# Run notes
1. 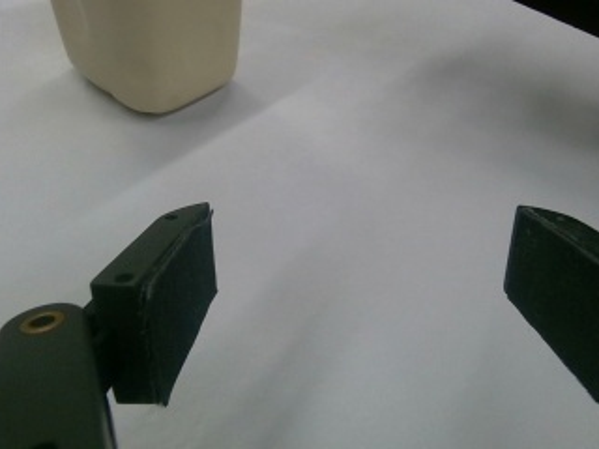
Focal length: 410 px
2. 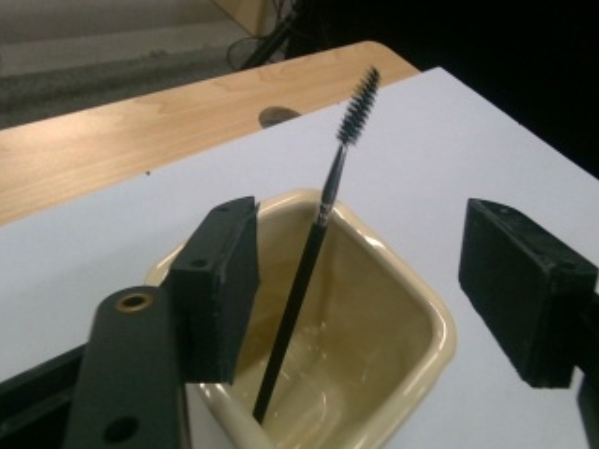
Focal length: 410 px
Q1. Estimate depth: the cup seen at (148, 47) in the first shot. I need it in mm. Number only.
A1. 204

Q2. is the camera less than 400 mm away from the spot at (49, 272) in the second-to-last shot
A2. yes

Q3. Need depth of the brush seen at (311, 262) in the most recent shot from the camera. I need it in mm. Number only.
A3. 143

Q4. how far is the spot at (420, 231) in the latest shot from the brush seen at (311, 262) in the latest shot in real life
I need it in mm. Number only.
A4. 192

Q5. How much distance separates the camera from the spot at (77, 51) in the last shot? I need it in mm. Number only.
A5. 1522

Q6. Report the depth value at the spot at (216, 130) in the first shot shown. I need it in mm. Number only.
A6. 248

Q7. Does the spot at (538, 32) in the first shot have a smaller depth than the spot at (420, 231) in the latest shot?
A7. no

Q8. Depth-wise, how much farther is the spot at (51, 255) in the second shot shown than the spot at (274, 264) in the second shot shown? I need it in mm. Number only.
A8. 59

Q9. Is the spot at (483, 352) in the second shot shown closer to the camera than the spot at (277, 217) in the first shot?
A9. no

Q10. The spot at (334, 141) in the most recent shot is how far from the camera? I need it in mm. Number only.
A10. 358

